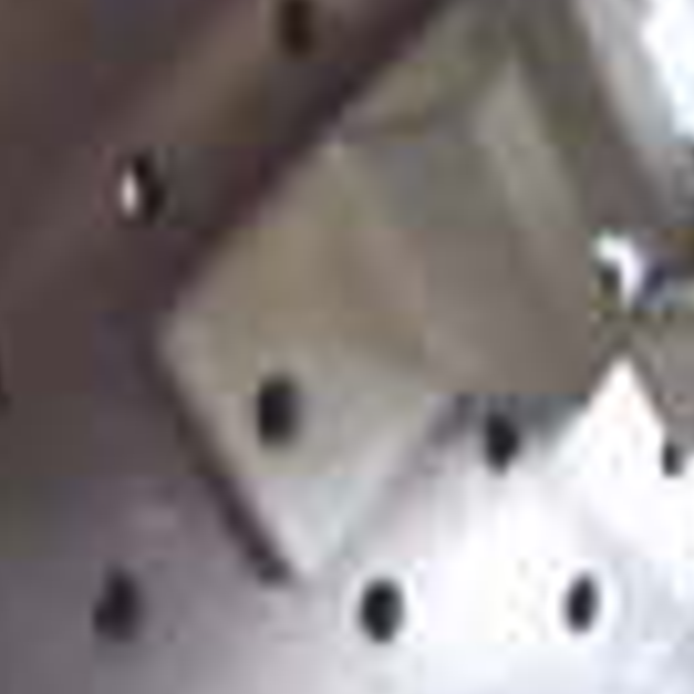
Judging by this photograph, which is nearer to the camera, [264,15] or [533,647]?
[264,15]

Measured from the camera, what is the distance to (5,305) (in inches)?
4.31

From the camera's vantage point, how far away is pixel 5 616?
0.11m

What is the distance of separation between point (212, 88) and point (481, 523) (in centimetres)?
5.6

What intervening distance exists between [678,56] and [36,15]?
0.09 meters

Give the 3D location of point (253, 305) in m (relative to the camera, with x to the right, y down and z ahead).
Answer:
(-0.010, -0.003, 0.120)

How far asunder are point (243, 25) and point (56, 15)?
0.072ft

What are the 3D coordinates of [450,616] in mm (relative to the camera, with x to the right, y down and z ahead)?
(13, 26, 140)

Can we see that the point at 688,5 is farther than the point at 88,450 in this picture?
Yes

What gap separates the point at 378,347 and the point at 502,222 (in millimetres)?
24

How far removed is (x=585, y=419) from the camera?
5.94 inches

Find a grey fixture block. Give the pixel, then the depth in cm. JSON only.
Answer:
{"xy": [409, 243], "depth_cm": 12.3}

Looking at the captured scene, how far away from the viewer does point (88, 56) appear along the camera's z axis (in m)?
0.11

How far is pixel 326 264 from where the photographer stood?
124mm

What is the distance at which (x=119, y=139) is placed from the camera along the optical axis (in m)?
0.12

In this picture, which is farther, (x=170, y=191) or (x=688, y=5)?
(x=688, y=5)

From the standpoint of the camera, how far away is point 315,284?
124mm

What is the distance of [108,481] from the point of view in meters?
0.12
